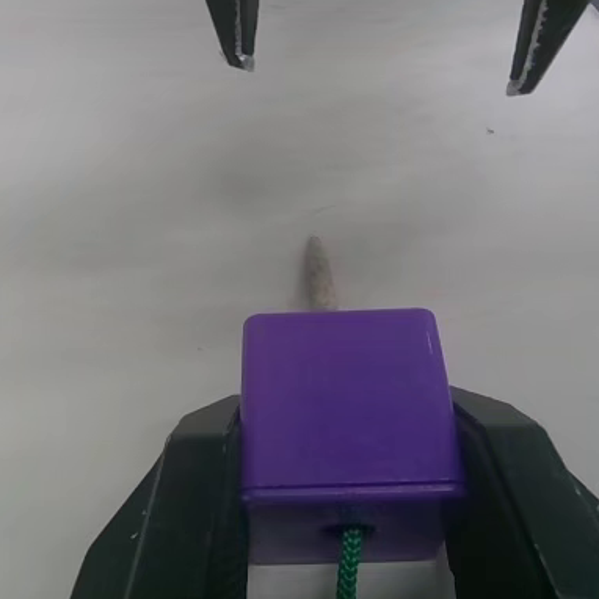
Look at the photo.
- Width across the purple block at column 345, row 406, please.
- about 2.7 centimetres
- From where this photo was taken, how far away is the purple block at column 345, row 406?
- about 8.3 centimetres
